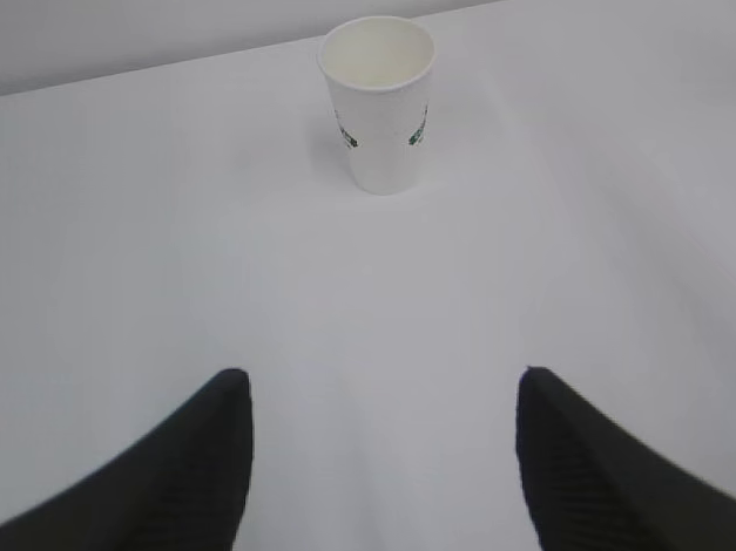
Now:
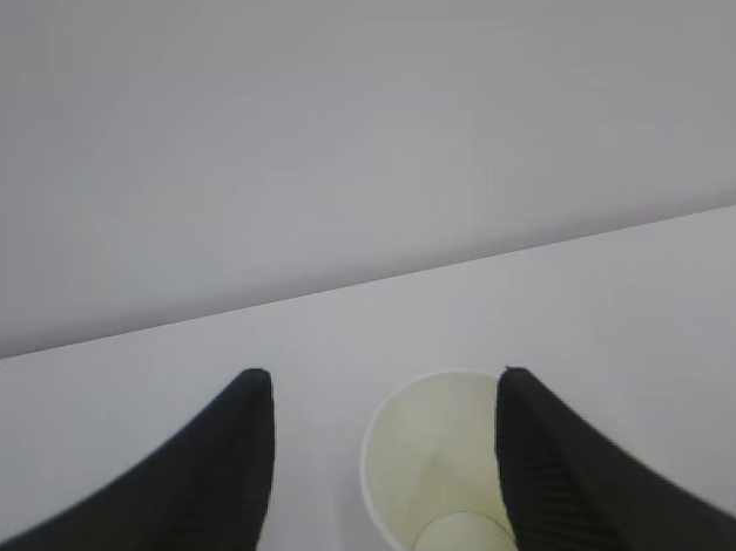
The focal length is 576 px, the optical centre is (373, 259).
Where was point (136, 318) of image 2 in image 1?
[157, 59]
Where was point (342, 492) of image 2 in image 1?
[312, 140]
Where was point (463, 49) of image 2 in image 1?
out of view
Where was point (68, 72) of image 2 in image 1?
out of view
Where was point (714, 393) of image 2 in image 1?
[558, 82]
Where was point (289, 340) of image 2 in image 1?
[273, 67]
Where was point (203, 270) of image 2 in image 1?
[206, 16]
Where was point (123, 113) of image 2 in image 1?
out of view
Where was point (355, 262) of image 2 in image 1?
[320, 17]
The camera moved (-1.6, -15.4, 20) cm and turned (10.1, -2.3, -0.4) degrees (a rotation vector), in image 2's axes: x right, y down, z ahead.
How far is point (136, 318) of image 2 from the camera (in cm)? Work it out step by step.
Match in image 1: (157, 59)
Lens distortion: small
Without the rotation = (157, 59) rotated by (-10.1, 2.3, 0.4) degrees = (193, 168)
Parallax in y = 168 - 318 = -150 px
Pixels from centre = 168 - 259 = -91 px
Depth = (focal length · move down - pixels from centre · move ahead) / parallax = (576 · (-15.4) - (-91) · 20) / (-150) = (-8870.4 - (-1820)) / (-150) = -7050.4 / (-150) = 47.0 cm
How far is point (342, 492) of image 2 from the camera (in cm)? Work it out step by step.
Match in image 1: (312, 140)
Lens distortion: small
Without the rotation = (312, 140) rotated by (-10.1, 2.3, 0.4) degrees = (337, 243)
Parallax in y = 243 - 492 = -249 px
Pixels from centre = 243 - 259 = -16 px
Depth = (focal length · move down - pixels from centre · move ahead) / parallax = (576 · (-15.4) - (-16) · 20) / (-249) = (-8870.4 - (-320)) / (-249) = -8550.4 / (-249) = 34.3 cm
